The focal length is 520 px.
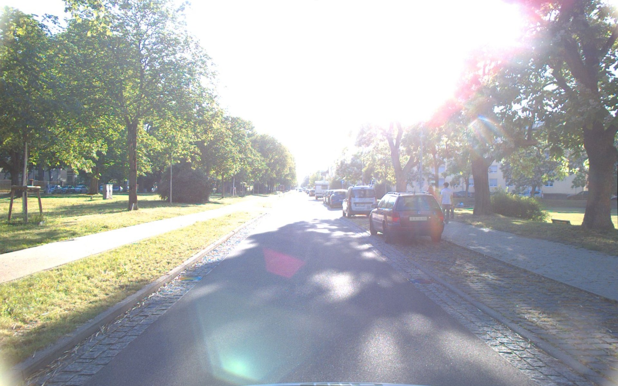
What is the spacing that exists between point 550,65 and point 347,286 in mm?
15933

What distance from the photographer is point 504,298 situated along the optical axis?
7.78 metres

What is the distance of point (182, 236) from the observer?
1577cm

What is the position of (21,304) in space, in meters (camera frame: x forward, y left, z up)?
(6.39, 3.60, -1.35)

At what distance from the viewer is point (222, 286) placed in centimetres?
850

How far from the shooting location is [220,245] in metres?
14.7

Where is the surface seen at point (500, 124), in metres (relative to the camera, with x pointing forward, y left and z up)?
(18.59, -6.68, 2.25)

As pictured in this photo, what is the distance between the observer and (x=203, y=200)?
141 feet

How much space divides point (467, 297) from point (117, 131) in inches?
884

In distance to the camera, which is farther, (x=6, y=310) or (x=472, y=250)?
(x=472, y=250)

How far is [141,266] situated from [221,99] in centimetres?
1577

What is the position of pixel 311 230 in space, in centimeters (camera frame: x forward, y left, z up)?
(1980, 9, -148)

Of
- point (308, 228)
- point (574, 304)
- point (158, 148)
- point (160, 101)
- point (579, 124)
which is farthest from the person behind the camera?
point (158, 148)

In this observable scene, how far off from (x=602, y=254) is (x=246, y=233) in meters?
11.3

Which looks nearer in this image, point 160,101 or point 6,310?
point 6,310

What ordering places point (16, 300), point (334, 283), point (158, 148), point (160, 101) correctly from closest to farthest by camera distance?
point (16, 300) < point (334, 283) < point (160, 101) < point (158, 148)

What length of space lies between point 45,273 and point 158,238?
633cm

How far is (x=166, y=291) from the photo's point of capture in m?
8.32

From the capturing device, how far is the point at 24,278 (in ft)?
25.7

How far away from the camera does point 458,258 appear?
12.2m

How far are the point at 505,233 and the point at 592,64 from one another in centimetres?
565

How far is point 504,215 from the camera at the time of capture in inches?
971

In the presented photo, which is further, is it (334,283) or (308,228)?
(308,228)
